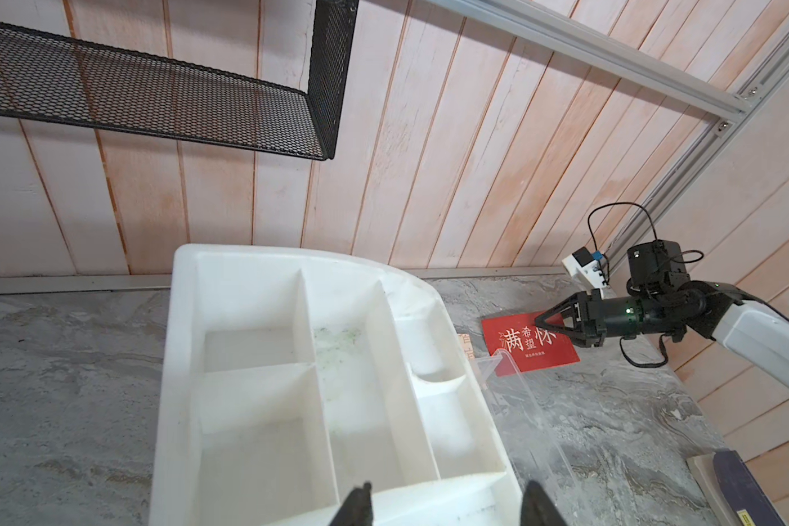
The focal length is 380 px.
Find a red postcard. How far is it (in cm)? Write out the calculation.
Position in the image: (539, 348)
Edge pixels: (526, 313), (534, 369)
Size in the image = √((534 - 526)² + (369 - 313)²) = 57 px
Real size ≈ 9.5 cm
Distance = focal length · real size / size in the image = 380 · 9.5 / 57 = 63.3 cm
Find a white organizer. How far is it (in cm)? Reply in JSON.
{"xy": [344, 376], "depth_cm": 23.8}
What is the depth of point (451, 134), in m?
0.517
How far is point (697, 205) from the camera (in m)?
0.733
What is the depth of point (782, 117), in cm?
62.1
